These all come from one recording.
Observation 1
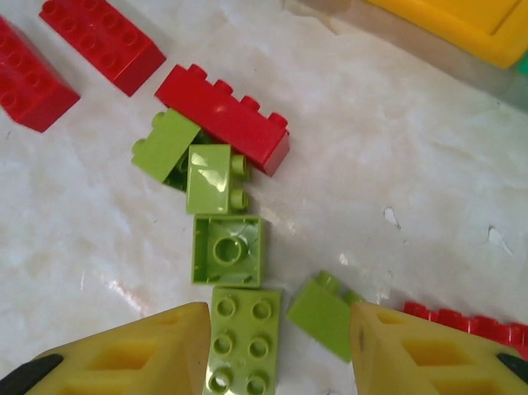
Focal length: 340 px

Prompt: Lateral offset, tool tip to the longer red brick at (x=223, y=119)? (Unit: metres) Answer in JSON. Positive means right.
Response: {"right_m": -0.025}

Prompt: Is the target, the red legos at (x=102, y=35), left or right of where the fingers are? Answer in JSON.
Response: {"value": "left"}

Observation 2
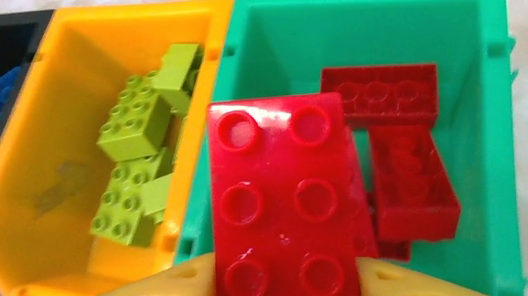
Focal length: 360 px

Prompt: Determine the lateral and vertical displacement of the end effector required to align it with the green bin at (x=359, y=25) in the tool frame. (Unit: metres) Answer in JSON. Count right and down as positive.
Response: {"right_m": 0.034, "down_m": -0.047}

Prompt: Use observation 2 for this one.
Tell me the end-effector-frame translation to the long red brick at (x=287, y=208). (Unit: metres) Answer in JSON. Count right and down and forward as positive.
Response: {"right_m": 0.000, "down_m": -0.024, "forward_m": -0.004}

